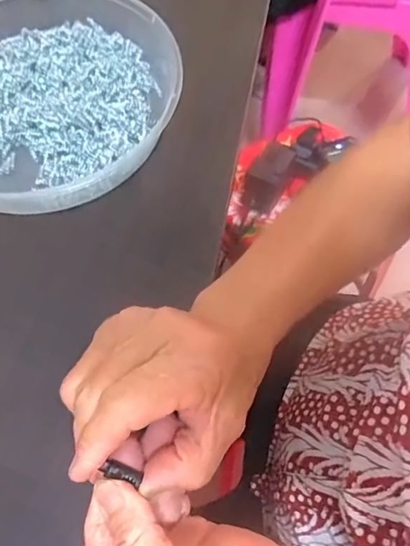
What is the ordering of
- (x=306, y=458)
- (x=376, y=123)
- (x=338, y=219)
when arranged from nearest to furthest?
1. (x=338, y=219)
2. (x=306, y=458)
3. (x=376, y=123)

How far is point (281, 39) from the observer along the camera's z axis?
107.5cm

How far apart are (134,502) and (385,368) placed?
20.6cm

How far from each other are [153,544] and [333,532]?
6.94 inches

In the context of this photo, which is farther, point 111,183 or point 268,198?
point 268,198

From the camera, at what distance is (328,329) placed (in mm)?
481

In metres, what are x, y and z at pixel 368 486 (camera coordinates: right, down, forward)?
(0.101, 0.132, 0.269)

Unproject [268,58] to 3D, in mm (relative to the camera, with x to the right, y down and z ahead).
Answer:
(125, -429, 1067)

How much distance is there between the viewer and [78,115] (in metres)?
0.404

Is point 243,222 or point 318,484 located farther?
point 243,222

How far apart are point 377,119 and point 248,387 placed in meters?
1.467

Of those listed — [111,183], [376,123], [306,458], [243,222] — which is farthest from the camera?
[376,123]

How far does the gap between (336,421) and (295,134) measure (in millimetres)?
639

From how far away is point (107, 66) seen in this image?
1.431 ft

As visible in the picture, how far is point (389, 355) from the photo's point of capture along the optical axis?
32.4 cm

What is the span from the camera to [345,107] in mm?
1509

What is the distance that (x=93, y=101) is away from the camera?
415 millimetres

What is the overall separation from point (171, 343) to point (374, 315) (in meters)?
0.300

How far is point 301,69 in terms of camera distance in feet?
3.673

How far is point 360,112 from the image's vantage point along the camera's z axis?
4.926ft

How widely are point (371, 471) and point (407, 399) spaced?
0.058m

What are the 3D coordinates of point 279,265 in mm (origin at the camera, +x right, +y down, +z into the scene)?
(42, -2, 274)
